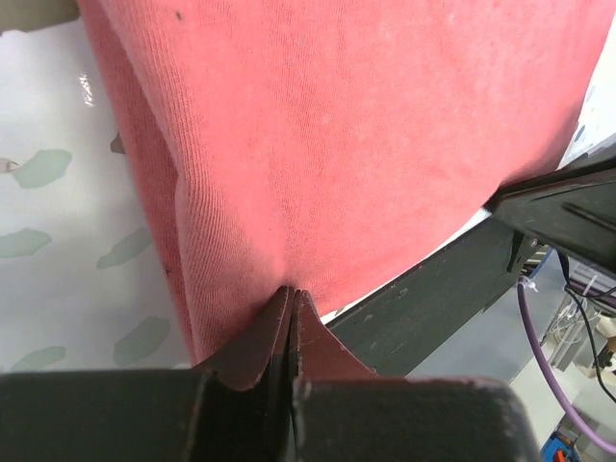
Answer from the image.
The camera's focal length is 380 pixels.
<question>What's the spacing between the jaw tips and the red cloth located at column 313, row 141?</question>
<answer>6.0 cm</answer>
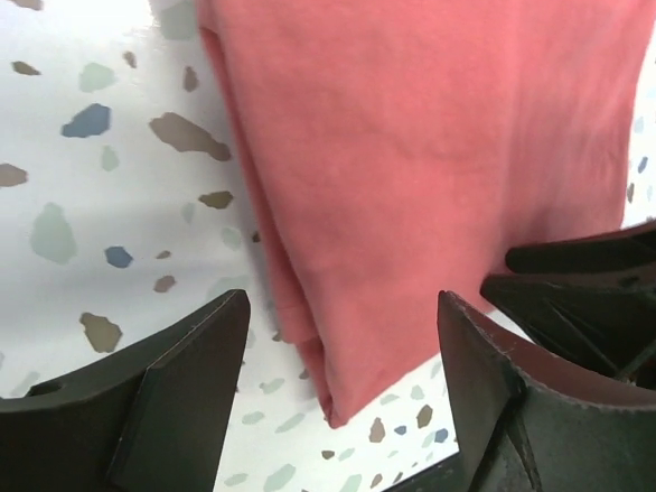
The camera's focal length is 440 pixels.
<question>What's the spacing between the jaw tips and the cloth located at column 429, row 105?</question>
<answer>10.0 cm</answer>
